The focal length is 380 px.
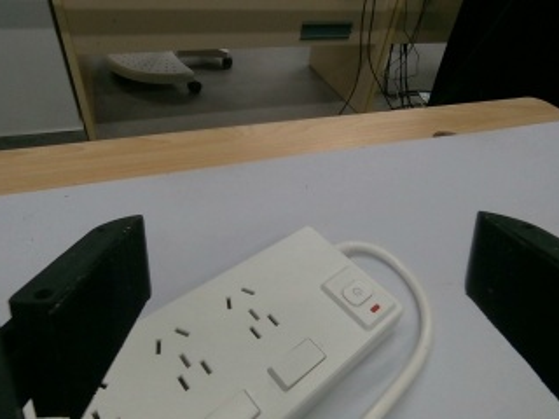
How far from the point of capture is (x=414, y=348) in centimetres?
23.5

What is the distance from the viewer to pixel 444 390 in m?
0.219

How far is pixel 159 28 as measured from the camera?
1242mm

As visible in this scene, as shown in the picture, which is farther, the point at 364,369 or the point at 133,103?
the point at 133,103

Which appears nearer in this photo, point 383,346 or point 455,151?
point 383,346

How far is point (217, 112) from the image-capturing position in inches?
65.11

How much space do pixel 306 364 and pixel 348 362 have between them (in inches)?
0.91

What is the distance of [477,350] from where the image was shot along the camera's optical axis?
0.790 ft

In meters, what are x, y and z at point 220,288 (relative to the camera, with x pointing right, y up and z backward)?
(-0.034, -0.047, -0.222)

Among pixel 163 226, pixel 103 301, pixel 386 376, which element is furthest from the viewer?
pixel 163 226

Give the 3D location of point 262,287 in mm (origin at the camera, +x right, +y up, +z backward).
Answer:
(-10, -46, -226)

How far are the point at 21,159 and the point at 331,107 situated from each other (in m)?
1.586

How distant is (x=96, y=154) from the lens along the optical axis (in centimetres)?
37.4

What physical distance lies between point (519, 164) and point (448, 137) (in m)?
0.079

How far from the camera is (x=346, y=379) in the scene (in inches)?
8.49

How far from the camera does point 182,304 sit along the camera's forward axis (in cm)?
21.1

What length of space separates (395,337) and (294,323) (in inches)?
2.85
